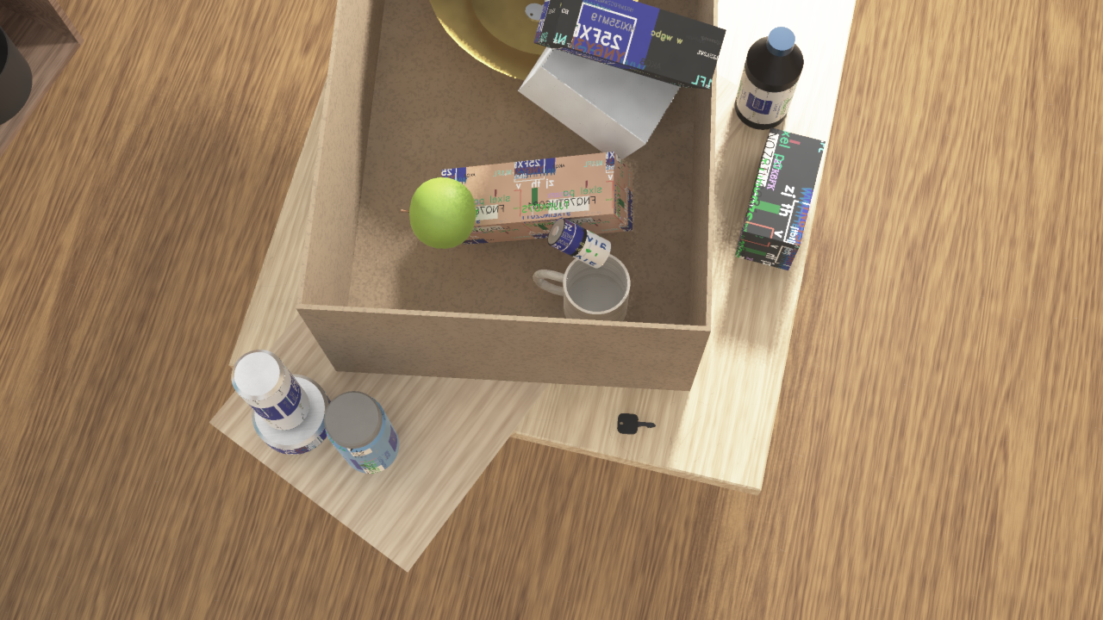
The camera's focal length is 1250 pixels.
- 3D dist the can @ (270, 389) to the bottle @ (769, 79): 0.6 m
- depth reading for the bottle @ (769, 79): 1.4 m
- d(the key @ (631, 424), the box @ (633, 39)): 0.4 m
- sensor-to-spot at (969, 384) distance: 2.3 m
- the can @ (270, 389) depth: 1.2 m
